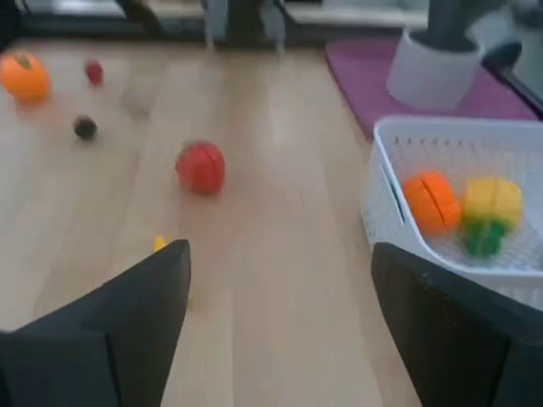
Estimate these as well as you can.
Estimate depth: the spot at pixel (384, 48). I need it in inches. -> It's 23.0 inches away.
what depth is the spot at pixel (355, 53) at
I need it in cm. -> 57.3 centimeters, roughly.
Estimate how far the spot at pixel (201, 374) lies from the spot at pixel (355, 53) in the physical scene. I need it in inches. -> About 20.2 inches, straight-line.
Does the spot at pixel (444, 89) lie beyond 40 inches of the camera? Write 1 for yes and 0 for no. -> 0
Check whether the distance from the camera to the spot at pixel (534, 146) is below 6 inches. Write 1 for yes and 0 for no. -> 0
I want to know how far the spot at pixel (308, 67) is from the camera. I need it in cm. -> That's 55.7 centimeters.
